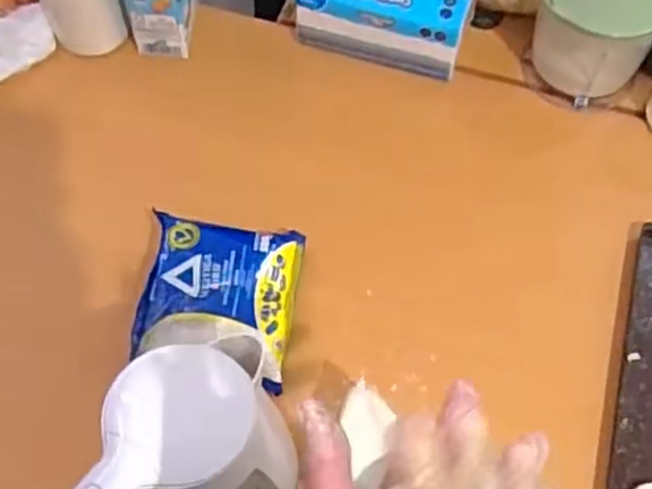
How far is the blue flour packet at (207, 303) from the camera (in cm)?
75.0
